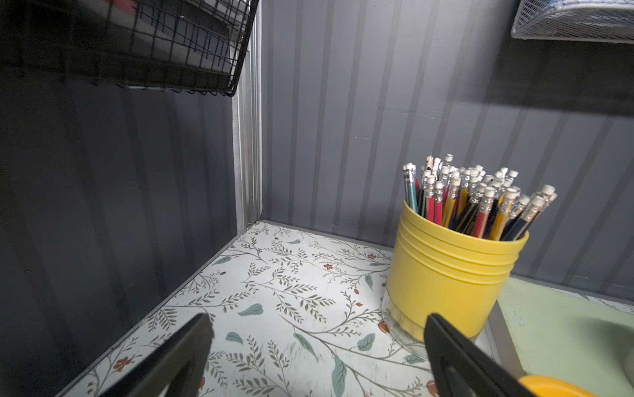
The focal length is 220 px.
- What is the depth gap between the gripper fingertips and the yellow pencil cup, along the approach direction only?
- Estimated 94 millimeters.
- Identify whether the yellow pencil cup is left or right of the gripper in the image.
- Right for the yellow pencil cup.
